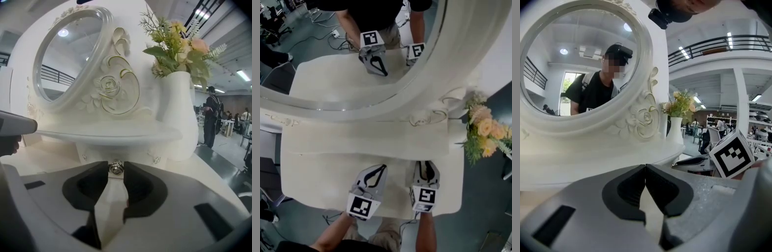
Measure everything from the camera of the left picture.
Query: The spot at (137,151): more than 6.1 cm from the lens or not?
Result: yep
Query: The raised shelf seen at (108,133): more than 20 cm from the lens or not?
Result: nope
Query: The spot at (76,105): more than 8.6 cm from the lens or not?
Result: yep
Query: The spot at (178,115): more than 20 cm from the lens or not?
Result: nope
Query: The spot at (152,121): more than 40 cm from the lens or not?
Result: nope
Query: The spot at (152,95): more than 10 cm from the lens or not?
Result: yep
